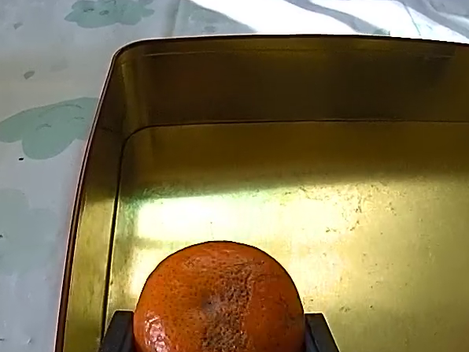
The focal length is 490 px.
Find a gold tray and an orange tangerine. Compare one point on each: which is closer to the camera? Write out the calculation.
Gold tray: at (89, 170), depth ≈ 15.0 cm
Orange tangerine: at (219, 324), depth ≈ 10.0 cm
Compare the depths: 10.0 < 15.0
Answer: orange tangerine
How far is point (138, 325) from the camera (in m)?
0.11
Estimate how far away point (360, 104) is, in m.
0.23
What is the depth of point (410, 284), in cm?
17.6
